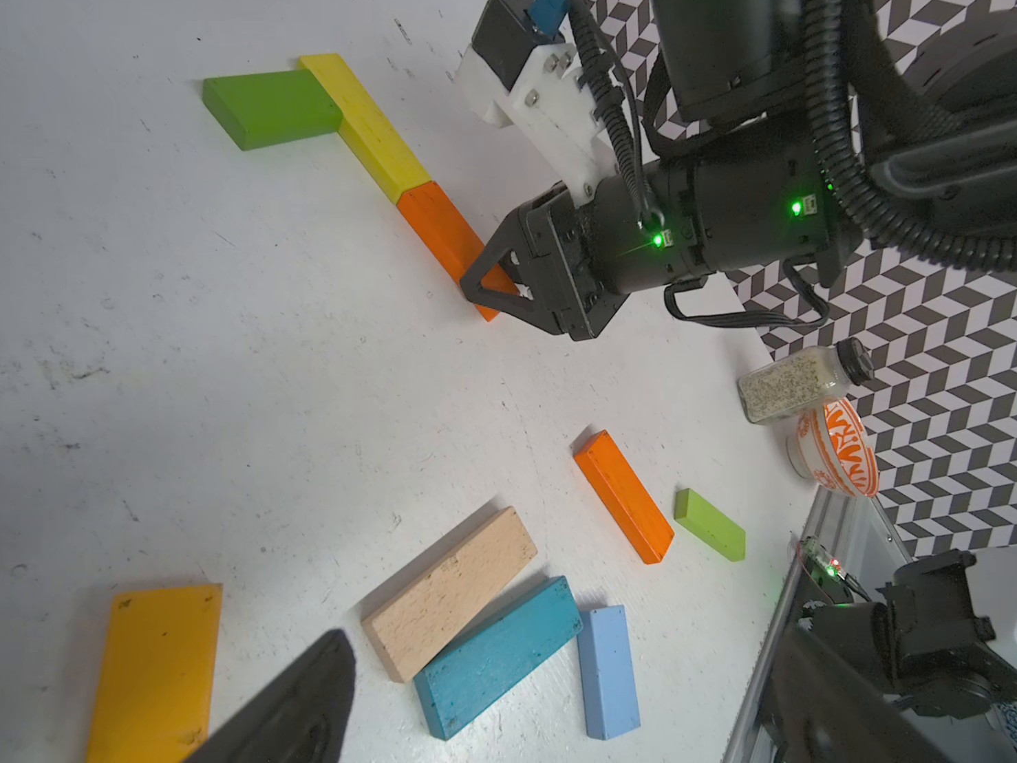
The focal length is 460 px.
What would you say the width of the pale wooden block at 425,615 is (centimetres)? 3.0
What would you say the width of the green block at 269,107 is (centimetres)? 3.8
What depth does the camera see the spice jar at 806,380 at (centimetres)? 43.7
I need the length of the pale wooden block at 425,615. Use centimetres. 9.0
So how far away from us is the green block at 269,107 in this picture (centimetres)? 24.5
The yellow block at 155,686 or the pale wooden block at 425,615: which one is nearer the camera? yellow block
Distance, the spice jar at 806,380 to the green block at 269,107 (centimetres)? 46.0
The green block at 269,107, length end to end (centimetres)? 6.3
